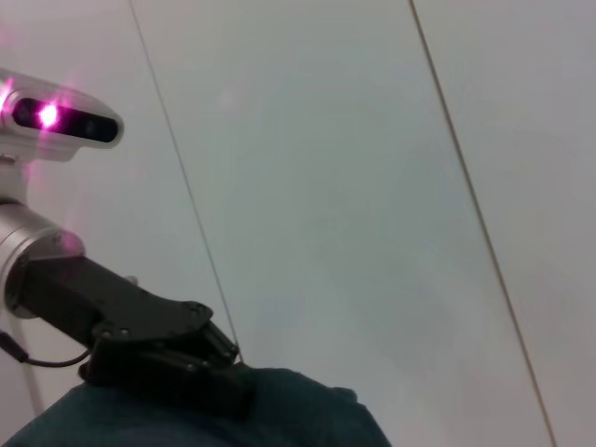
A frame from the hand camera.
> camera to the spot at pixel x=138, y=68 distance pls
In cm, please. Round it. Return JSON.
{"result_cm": 73}
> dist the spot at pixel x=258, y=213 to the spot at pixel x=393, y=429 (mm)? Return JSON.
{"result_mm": 270}
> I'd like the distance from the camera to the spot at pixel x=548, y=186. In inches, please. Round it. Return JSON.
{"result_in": 17}
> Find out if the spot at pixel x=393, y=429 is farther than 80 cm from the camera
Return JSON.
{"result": false}
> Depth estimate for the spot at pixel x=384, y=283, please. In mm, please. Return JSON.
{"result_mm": 548}
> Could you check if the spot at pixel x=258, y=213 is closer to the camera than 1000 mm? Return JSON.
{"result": true}
